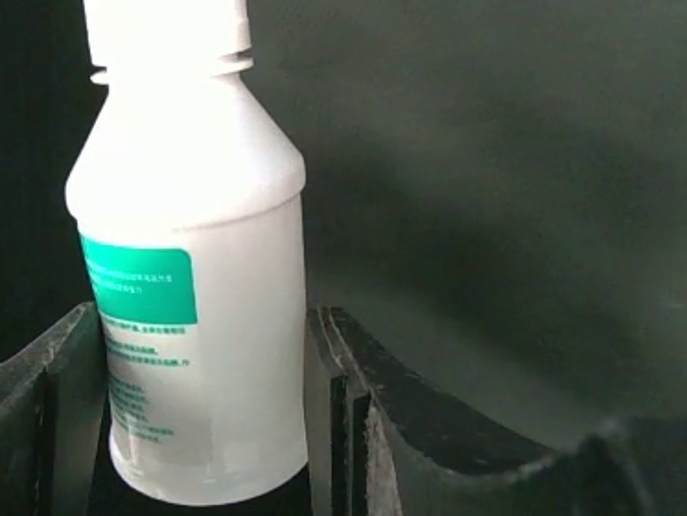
Which would the camera see as farther away: the spot at pixel [407, 37] or the spot at pixel [218, 334]?
(A) the spot at pixel [407, 37]
(B) the spot at pixel [218, 334]
-> A
checking depth order, the spot at pixel [10, 317] or the spot at pixel [115, 227] nearer the camera?
(A) the spot at pixel [10, 317]
(B) the spot at pixel [115, 227]
-> B
Would you say the spot at pixel [139, 229] sits under 50 mm away from the camera?
(A) Yes
(B) No
-> B
So is the spot at pixel [48, 194] further from the camera than 100 mm, would you say?
(A) No
(B) Yes
-> B
